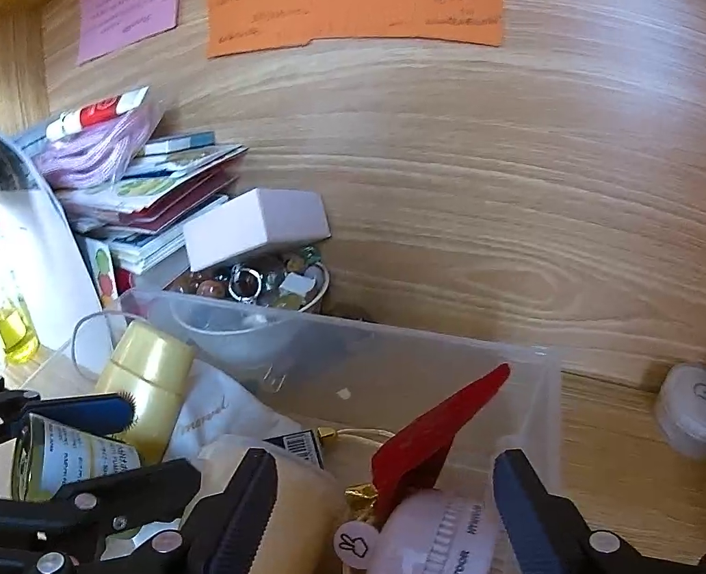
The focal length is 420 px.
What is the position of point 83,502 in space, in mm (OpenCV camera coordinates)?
(-79, 57, 91)

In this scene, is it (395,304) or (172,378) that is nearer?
(172,378)

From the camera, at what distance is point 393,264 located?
0.299 meters

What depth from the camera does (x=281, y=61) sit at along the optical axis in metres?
0.261

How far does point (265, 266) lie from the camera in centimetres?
27.6

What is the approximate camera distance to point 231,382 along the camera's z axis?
0.757ft

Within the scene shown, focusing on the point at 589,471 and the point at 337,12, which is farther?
the point at 337,12

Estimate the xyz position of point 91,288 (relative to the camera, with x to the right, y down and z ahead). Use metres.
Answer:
(-0.181, -0.006, 0.253)

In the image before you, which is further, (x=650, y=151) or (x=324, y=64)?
(x=324, y=64)

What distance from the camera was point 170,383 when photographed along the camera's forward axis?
0.186 meters

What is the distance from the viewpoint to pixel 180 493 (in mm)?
122

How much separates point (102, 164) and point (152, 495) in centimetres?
22.9

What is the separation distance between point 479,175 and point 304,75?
0.133 m

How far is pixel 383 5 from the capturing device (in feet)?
0.713

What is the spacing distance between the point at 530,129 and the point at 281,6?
18.1cm

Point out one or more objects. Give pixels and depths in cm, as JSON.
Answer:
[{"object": "white cloth", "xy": [226, 413], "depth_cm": 21.3}]

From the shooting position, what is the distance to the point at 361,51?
0.238 m

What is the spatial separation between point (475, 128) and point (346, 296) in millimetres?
157
